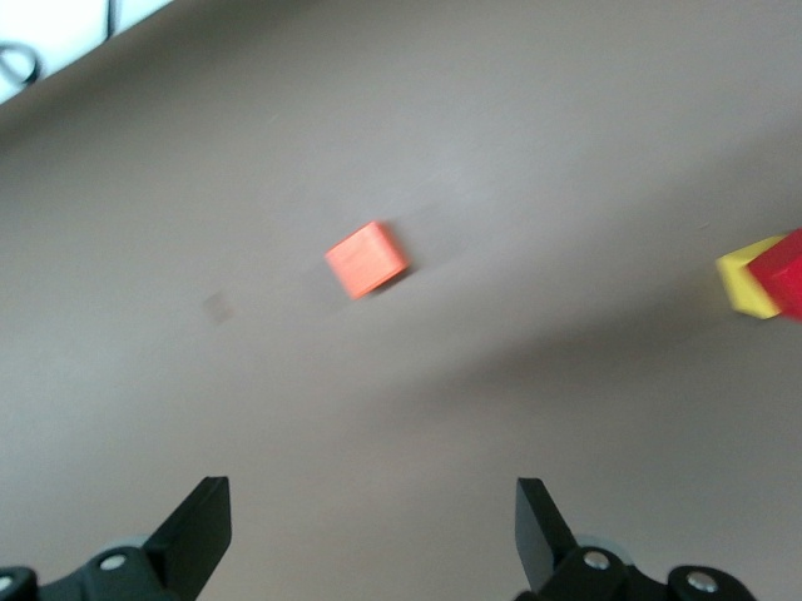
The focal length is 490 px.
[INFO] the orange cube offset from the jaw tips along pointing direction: 26.2 cm
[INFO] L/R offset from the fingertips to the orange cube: 2.3 cm to the left
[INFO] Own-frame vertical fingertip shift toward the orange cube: up
